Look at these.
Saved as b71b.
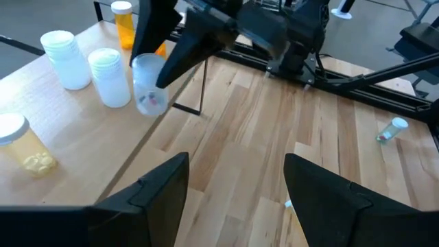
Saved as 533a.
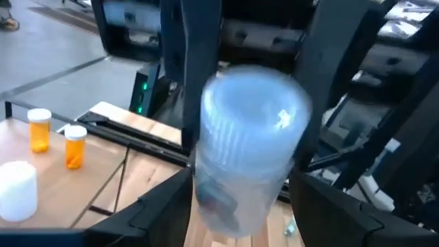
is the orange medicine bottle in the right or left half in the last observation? Left.
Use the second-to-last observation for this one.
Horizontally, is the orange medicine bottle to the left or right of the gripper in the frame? Left.
